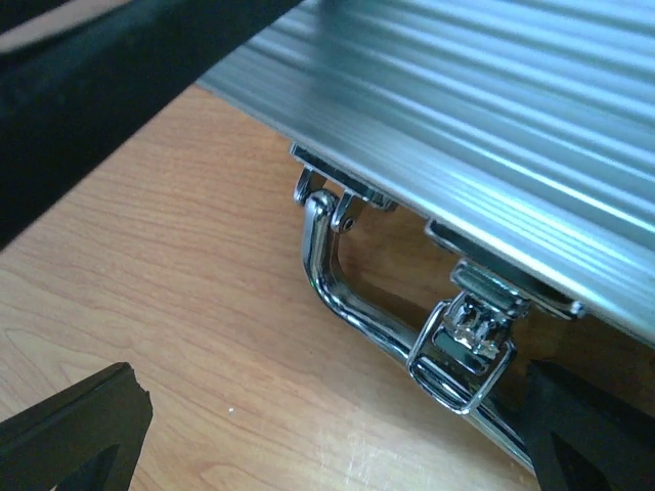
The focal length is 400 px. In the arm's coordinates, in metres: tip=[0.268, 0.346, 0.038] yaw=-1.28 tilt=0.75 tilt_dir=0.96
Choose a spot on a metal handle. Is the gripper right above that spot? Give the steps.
Metal handle: at (387, 331)
Spot straight below the gripper: (383, 366)
Gap right in the image ~ 0.004 m
Gap up in the image ~ 0.010 m
Image right, in the arm's axes = (cos(yaw), sin(yaw)) = (cos(-1.28), sin(-1.28)) = (0.287, -0.958)
Image up, in the arm's axes = (-sin(yaw), cos(yaw)) = (0.958, 0.287)
Move = gap right * image right + gap up * image up = 0.004 * (0.287, -0.958) + 0.010 * (0.958, 0.287) = (0.011, -0.001) m
Target = tip + move = (0.268, 0.346) + (0.011, -0.001) = (0.279, 0.345) m
Distance to move = sqrt(0.011**2 + (-0.001)**2) = 0.011 m
Lined up (within 0.02 m)? 0.011 < 0.02, so yes
